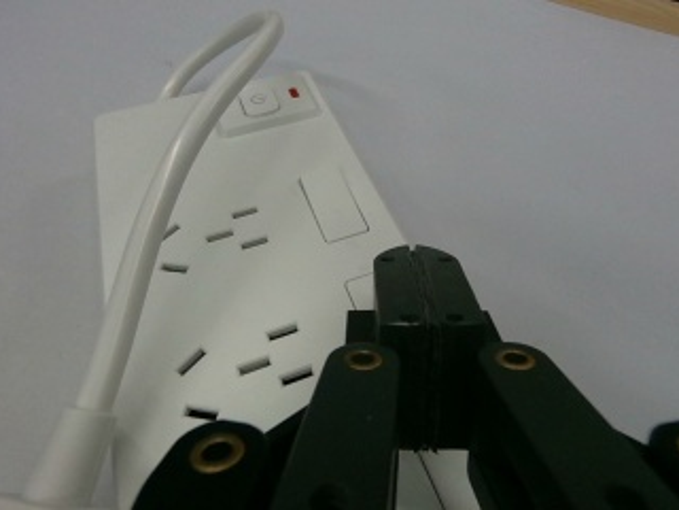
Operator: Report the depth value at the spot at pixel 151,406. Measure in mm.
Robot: 109 millimeters.
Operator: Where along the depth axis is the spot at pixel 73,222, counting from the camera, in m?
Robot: 0.178 meters.
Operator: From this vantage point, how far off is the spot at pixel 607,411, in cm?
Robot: 12.6 centimeters.
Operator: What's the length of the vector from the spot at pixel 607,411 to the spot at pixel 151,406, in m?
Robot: 0.121 meters.
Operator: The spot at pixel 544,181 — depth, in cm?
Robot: 18.2 centimeters.
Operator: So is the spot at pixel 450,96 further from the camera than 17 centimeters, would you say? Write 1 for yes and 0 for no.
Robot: 1
